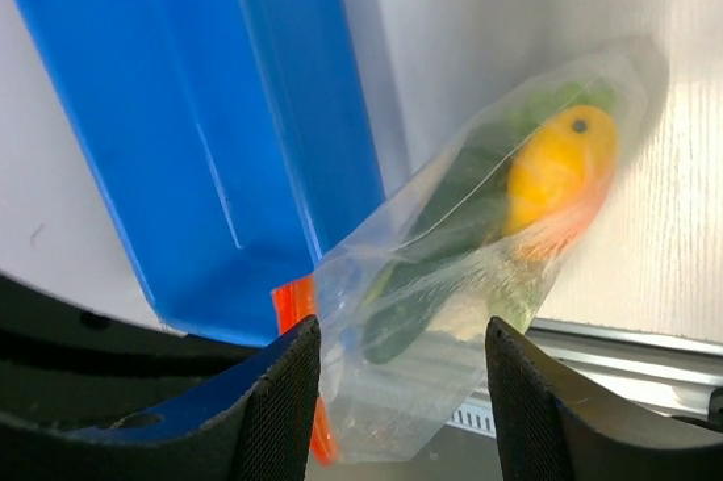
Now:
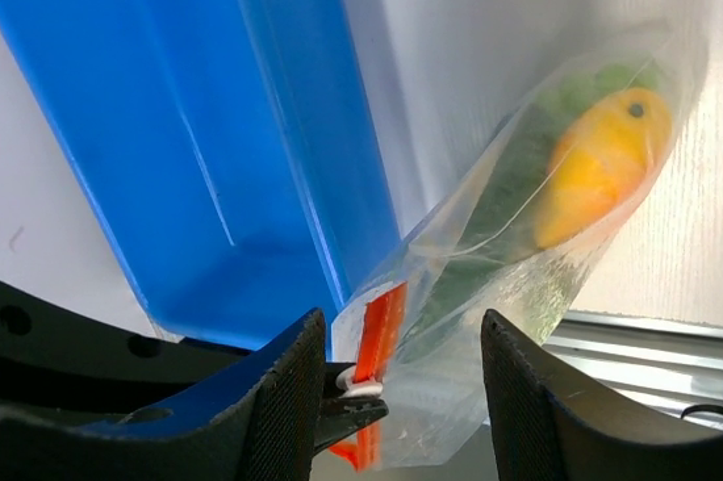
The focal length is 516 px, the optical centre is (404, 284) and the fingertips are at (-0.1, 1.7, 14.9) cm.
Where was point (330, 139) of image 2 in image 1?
[327, 147]
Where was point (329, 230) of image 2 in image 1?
[322, 234]
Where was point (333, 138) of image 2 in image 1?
[330, 145]
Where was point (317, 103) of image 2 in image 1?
[315, 111]
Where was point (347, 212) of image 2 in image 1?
[342, 216]
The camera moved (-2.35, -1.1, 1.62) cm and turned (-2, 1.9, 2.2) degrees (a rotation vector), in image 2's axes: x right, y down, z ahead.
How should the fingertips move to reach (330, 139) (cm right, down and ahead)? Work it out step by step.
In image 1: (327, 147)
Lens distortion: small
Without the rotation = (327, 147) rotated by (2, -1.9, -2.2) degrees = (303, 130)
Shift in x = 303 − 330 = -27 px
Pixels from centre = 303 − 404 = -101 px
Depth = (focal length × move right − pixels from centre × move ahead) ÷ shift = (516 × (-2.35) − (-101) × 1.62) ÷ (-27) = (-1212.6 − (-163.62)) ÷ (-27) = -1048.98 ÷ (-27) = 38.9 cm
Right of the camera = (x − centre x) × depth ÷ focal length = (330 − 404) × 38.9 ÷ 516 = -5.6 cm
Down from the camera = (y − centre y) × depth ÷ focal length = (139 − 284) × 38.9 ÷ 516 = -10.9 cm
Offset = (right, down, depth) − fingertips = (-5.6, -10.9, 38.9) − (-0.1, 1.7, 14.9) = (-5.5, -12.6, 24.0) cm
Between the fingers? no
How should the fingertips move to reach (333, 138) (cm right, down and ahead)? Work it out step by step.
In image 1: (330, 145)
Lens distortion: small
Without the rotation = (330, 145) rotated by (2, -1.9, -2.2) degrees = (306, 128)
Shift in x = 306 − 333 = -27 px
Pixels from centre = 306 − 404 = -98 px
Depth = (focal length × move right − pixels from centre × move ahead) ÷ shift = (516 × (-2.35) − (-98) × 1.62) ÷ (-27) = (-1212.6 − (-158.76)) ÷ (-27) = -1053.84 ÷ (-27) = 39.0 cm
Right of the camera = (x − centre x) × depth ÷ focal length = (333 − 404) × 39.0 ÷ 516 = -5.4 cm
Down from the camera = (y − centre y) × depth ÷ focal length = (138 − 284) × 39.0 ÷ 516 = -11.0 cm
Offset = (right, down, depth) − fingertips = (-5.4, -11.0, 39.0) − (-0.1, 1.7, 14.9) = (-5.3, -12.7, 24.1) cm
Between the fingers? no
